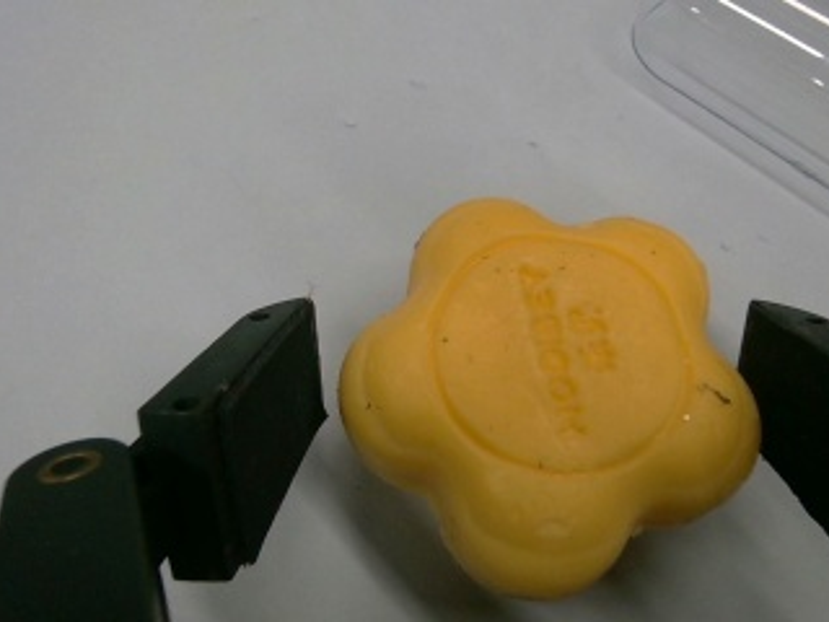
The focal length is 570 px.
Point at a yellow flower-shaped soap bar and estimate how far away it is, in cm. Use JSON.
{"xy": [547, 410], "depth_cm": 8.0}
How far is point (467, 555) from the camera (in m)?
0.08
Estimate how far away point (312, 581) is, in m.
0.10
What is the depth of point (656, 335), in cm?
8.5
